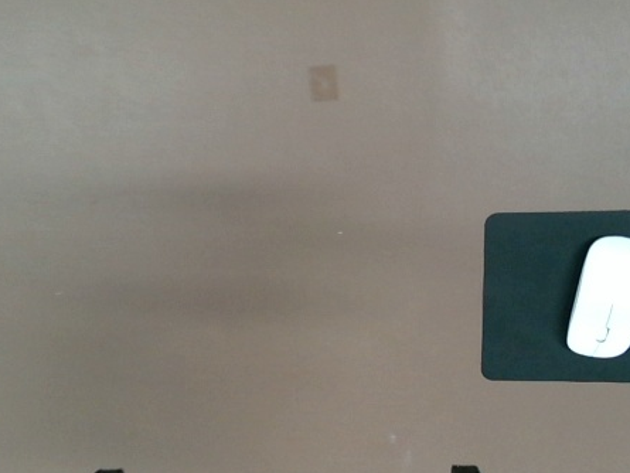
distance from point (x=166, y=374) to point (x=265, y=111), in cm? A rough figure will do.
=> The distance of point (x=166, y=374) from point (x=265, y=111) is about 29 centimetres.
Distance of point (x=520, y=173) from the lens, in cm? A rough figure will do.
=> The distance from the camera to point (x=520, y=173) is 48 centimetres.
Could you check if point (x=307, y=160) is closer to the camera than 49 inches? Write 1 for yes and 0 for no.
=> 1
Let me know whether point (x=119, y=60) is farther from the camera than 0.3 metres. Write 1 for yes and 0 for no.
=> 1
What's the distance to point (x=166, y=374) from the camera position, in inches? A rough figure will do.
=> Seen from the camera, point (x=166, y=374) lies at a depth of 23 inches.
